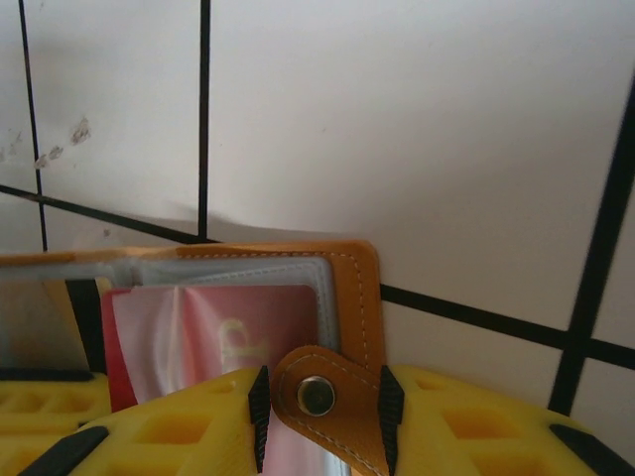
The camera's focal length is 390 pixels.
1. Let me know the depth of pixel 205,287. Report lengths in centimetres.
Approximately 9.6 centimetres.
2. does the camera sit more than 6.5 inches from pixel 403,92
No
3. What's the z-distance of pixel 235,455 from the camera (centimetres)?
Somewhere near 6.8 centimetres.
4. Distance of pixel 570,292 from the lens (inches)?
I'd say 2.9 inches.
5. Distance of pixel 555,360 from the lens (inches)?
It's roughly 3.0 inches from the lens.
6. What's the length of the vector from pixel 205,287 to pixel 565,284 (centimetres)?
Roughly 7.7 centimetres in a straight line.
